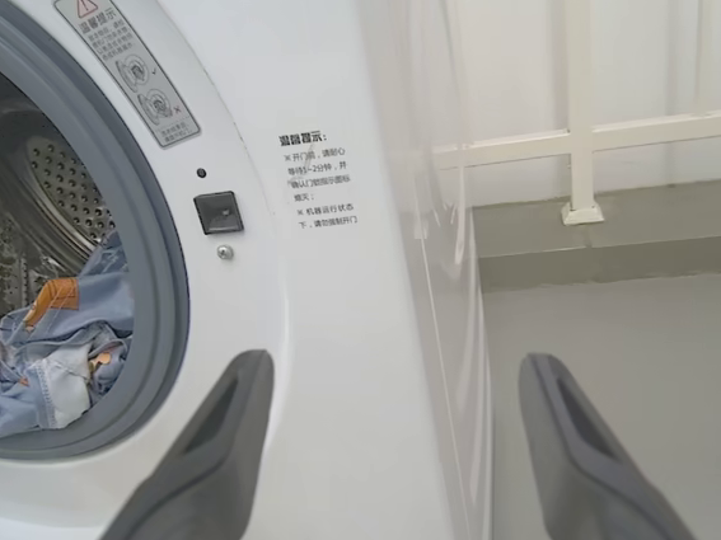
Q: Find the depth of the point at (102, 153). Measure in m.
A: approximately 0.31 meters
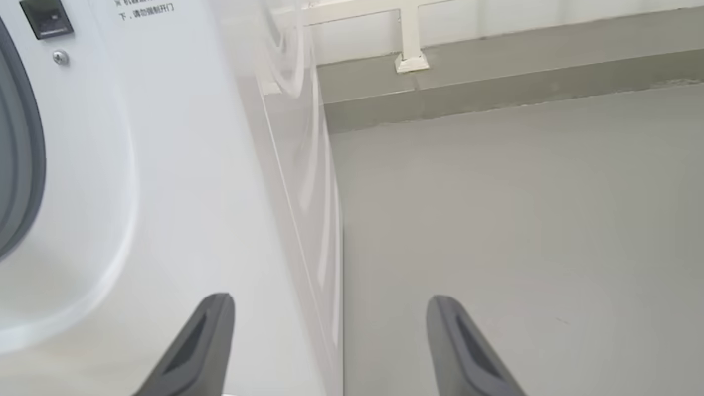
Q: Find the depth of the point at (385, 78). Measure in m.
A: approximately 0.98 meters
